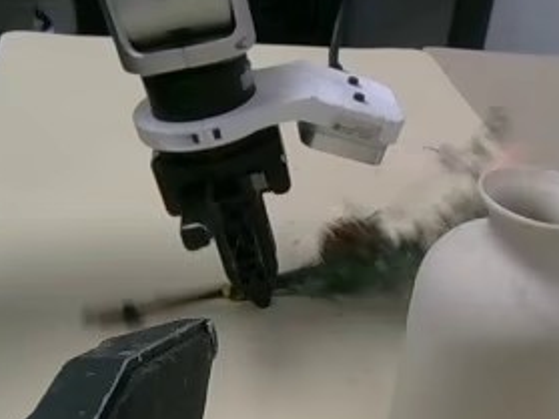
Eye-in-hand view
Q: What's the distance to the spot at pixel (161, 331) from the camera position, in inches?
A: around 3.7 inches
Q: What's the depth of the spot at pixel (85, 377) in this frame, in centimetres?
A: around 7.7 centimetres
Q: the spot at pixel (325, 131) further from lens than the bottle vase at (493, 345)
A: yes
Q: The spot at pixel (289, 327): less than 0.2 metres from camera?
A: no
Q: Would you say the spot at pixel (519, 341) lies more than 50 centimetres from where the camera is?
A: no
